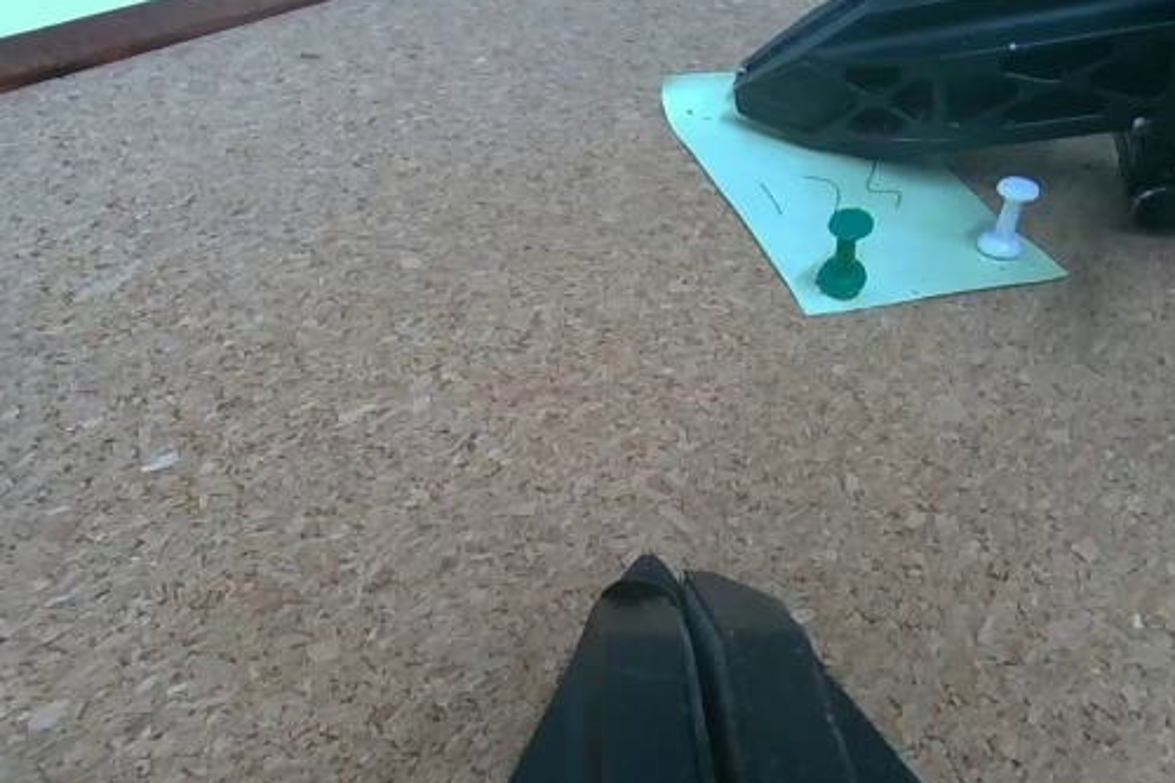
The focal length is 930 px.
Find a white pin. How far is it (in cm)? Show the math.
Position in the image: (1009, 219)
Edge pixels: (996, 256), (1021, 178)
Apparent span = √((1021 - 996)² + (256 - 178)²) = 82 px
Physical span ≈ 1.4 cm
Distance = focal length × physical span / apparent span = 930 × 1.4 / 82 = 15.9 cm
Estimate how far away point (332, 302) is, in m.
0.141
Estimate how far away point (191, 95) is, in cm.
18.0
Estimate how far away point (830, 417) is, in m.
0.132
